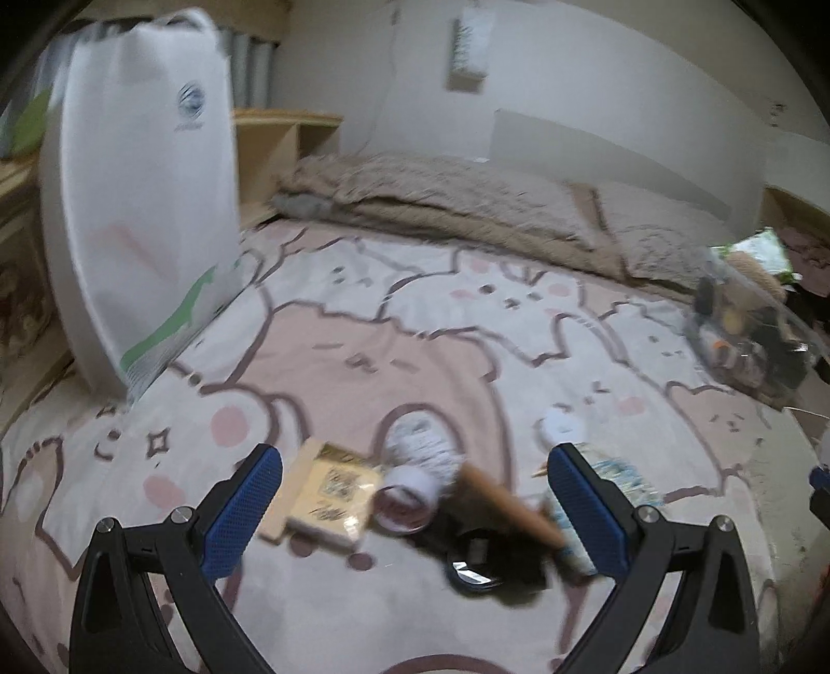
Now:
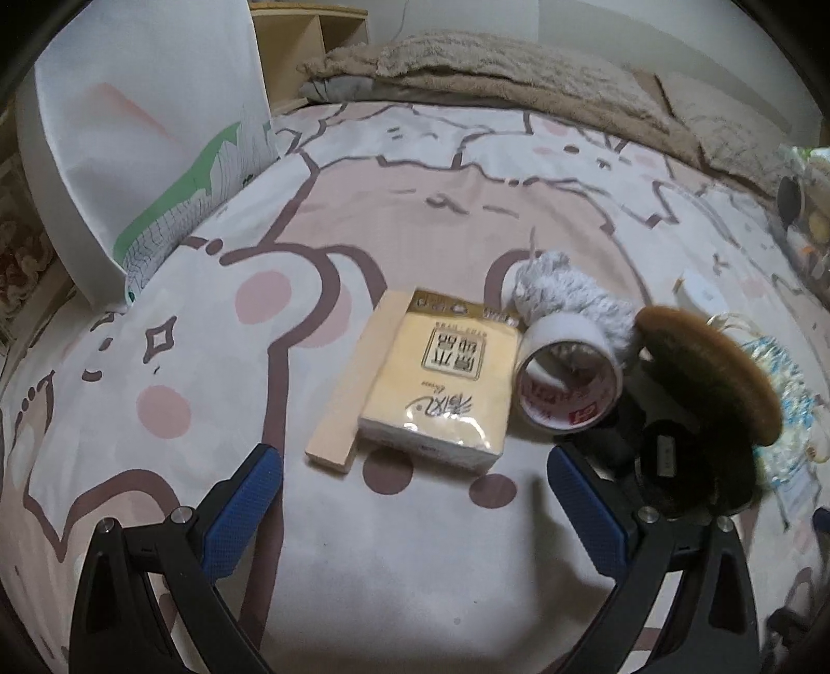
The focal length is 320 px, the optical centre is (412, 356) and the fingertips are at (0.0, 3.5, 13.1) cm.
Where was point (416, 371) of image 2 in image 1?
[316, 494]
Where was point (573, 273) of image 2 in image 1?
[429, 433]
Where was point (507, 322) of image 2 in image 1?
[373, 469]
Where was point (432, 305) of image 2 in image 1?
[331, 454]
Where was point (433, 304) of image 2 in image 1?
[332, 453]
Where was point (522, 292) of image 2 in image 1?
[392, 444]
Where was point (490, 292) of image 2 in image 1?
[379, 438]
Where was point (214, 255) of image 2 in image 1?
[195, 386]
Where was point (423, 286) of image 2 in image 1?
[329, 441]
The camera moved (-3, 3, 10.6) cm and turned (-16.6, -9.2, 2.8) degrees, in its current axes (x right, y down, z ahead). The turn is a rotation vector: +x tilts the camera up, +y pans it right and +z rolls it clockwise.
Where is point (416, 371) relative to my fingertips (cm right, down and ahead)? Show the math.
In image 1: (316, 494)
Lens distortion: too large to triangulate
Estimated depth ≈ 12.1 cm
Right of the camera = (x - centre x) × depth / focal length = (416 - 412) × 12.1 / 320 = 0.2 cm
Down from the camera = (y - centre y) × depth / focal length = (371 - 356) × 12.1 / 320 = 0.6 cm
From the fingertips = (right, down, depth) - fingertips = (0.2, 0.6, 12.1) - (0.0, 3.5, 13.1) = (0.2, -2.9, -1.0) cm
Between the fingers? no
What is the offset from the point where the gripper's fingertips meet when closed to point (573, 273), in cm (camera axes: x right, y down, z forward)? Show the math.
In image 1: (429, 433)
Lens distortion: too large to triangulate
Estimated depth ≈ 14.6 cm
Right of the camera ≈ 8.4 cm
Down from the camera ≈ -4.3 cm
From the fingertips = (right, down, depth) - fingertips = (8.4, -4.3, 14.6) - (0.0, 3.5, 13.1) = (8.4, -7.8, 1.5) cm
Between the fingers? no
